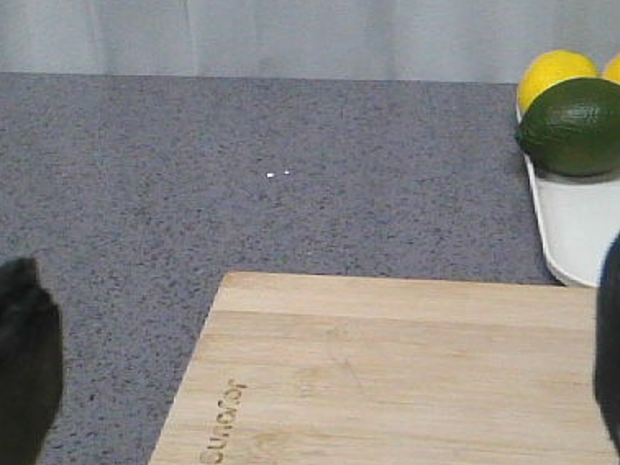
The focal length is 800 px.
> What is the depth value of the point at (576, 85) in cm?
The camera is separated from the point at (576, 85) by 53.1 cm.
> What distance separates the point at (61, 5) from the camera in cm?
The picture puts the point at (61, 5) at a depth of 72.3 cm.
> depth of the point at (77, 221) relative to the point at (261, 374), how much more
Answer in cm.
The point at (77, 221) sits deeper in the scene than the point at (261, 374), by 15.4 cm.
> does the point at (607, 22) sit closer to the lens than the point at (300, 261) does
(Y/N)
N.
